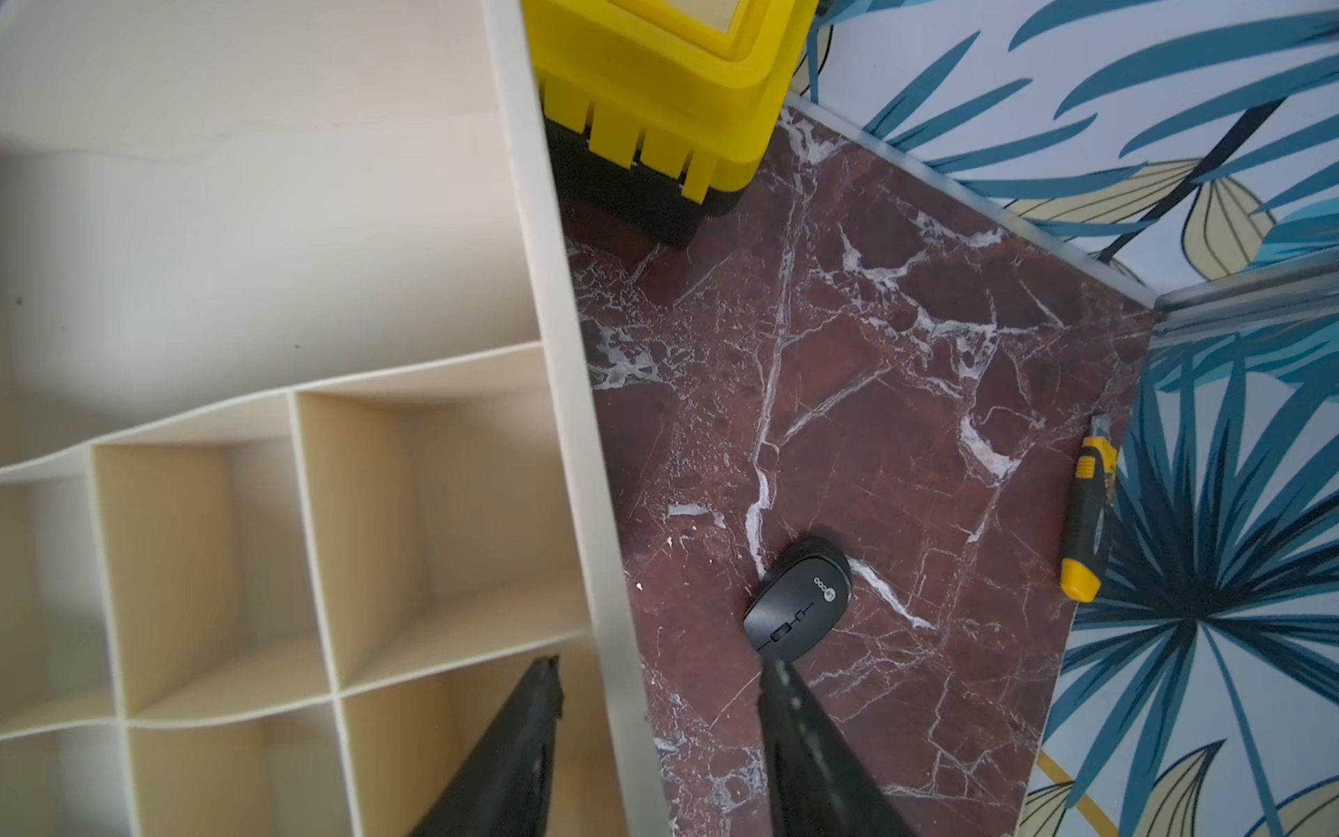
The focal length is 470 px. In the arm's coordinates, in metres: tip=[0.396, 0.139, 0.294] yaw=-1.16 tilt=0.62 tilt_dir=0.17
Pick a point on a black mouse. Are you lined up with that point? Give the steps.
Black mouse: at (797, 608)
Going straight down, the gripper lands at: (600, 530)
Offset right in the picture ≈ 0.151 m
Offset up in the picture ≈ -0.053 m
Picture right, in the arm's axes = (cos(yaw), sin(yaw)) = (cos(-1.16), sin(-1.16)) = (0.399, -0.917)
Picture up, in the arm's axes = (-sin(yaw), cos(yaw)) = (0.917, 0.399)
Move = offset right · picture right + offset up · picture up = 0.151 · (0.399, -0.917) + (-0.053) · (0.917, 0.399) = (0.012, -0.160) m
Target = tip + move = (0.396, 0.139) + (0.012, -0.160) = (0.408, -0.021) m
Length of the move = √(0.012² + (-0.160)²) = 0.160 m
Lined up (within 0.02 m)? 0.160 ≥ 0.02, so no
